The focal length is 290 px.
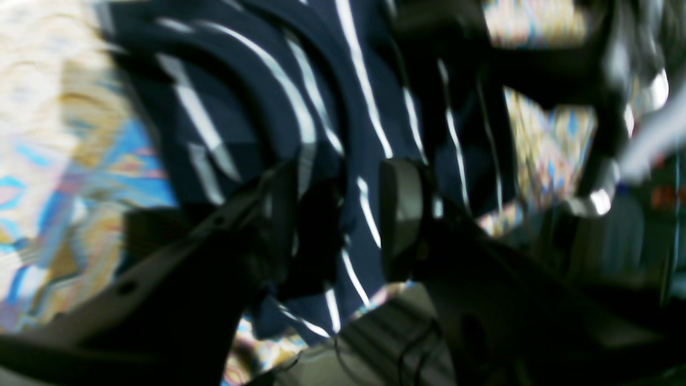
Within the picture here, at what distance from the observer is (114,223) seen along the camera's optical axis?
147 mm

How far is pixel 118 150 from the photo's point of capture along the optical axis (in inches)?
5.75

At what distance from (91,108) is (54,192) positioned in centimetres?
4.4

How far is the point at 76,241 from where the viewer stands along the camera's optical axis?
0.142 m

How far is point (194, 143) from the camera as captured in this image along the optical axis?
0.150m

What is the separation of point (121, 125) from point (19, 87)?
1.80 inches

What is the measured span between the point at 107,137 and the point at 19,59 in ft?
0.171

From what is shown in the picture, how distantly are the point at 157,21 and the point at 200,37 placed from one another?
0.022 metres

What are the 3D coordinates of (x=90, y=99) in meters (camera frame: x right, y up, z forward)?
(-0.127, 0.047, 0.141)

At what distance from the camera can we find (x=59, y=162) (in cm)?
13.8

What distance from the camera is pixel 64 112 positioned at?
138 mm

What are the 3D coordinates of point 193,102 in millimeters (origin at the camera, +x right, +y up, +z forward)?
(-81, 48, 150)

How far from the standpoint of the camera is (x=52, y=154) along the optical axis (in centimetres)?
13.7

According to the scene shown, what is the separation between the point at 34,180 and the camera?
0.134 m

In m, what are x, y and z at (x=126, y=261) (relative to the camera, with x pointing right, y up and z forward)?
(-0.115, -0.034, 0.149)

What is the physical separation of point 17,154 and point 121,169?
42 mm

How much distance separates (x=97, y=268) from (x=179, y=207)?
48mm

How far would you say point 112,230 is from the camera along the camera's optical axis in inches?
5.79
